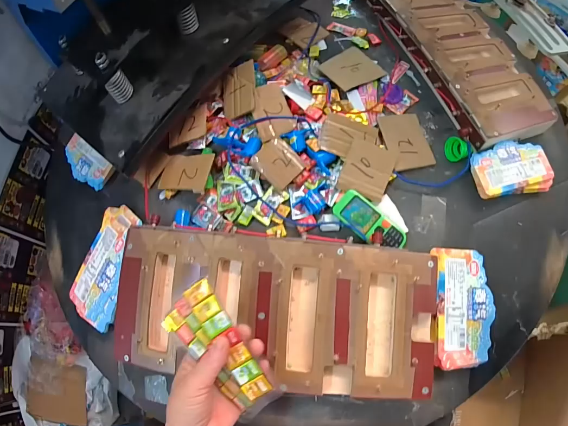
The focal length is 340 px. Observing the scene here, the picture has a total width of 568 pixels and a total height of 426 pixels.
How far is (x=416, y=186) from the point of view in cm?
46.5

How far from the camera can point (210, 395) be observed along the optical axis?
27.8 centimetres

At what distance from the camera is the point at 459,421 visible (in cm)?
70.6

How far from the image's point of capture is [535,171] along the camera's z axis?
420 millimetres

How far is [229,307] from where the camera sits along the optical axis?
0.41 meters

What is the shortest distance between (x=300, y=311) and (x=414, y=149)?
0.962 feet

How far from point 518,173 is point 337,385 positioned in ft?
1.36

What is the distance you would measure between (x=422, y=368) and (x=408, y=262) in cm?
13.2

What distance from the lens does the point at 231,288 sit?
42.2cm

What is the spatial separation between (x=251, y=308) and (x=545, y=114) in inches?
22.08

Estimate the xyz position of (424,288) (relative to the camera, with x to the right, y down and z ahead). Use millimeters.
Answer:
(167, 90, 367)

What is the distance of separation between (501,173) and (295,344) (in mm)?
390

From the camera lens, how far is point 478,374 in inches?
14.50

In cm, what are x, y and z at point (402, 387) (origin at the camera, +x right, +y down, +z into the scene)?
(12.9, 20.4, 33.3)

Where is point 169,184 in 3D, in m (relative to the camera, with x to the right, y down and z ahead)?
(-0.184, -0.048, 0.509)

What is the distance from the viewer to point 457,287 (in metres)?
0.38

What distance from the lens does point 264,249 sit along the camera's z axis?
1.326 feet

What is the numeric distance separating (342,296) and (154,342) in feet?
0.85
